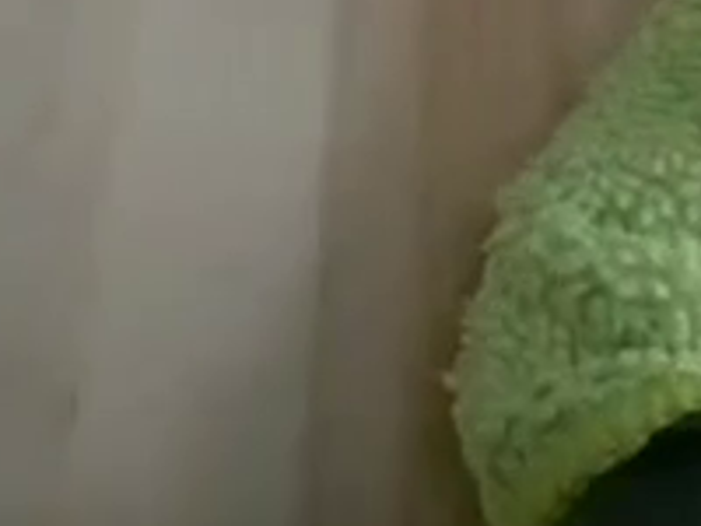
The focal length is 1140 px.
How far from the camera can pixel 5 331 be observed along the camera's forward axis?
0.318 feet

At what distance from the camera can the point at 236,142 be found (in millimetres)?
105

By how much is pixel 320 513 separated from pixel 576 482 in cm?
2.2

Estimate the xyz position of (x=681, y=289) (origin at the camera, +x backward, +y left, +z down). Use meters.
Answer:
(-0.101, -0.030, 0.002)

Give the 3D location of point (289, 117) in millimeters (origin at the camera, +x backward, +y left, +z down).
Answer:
(-107, 5, -13)

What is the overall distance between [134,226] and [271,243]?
1.1 centimetres

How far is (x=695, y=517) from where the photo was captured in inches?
3.03

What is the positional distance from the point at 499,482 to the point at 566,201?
0.090 ft

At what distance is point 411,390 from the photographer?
0.104m

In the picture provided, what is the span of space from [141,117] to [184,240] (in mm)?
11

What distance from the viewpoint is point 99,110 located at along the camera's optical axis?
0.103 metres

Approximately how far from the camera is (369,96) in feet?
0.359

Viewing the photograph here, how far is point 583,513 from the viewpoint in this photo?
0.262 ft

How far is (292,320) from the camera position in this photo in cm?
10.3

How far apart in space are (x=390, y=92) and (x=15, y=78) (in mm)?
31

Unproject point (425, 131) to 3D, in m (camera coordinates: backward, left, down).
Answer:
(-0.110, -0.007, -0.012)

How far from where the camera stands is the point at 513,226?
107 mm
